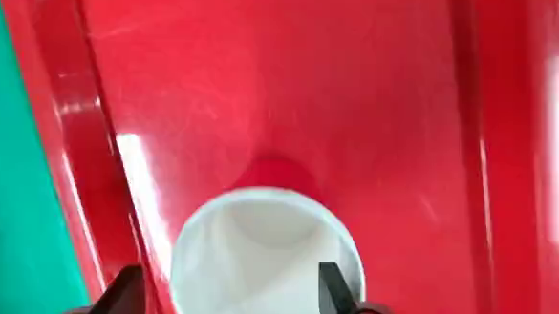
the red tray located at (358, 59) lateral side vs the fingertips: Right
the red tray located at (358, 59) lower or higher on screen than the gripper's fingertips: Higher
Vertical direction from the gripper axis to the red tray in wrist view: Up
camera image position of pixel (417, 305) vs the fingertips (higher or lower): Lower
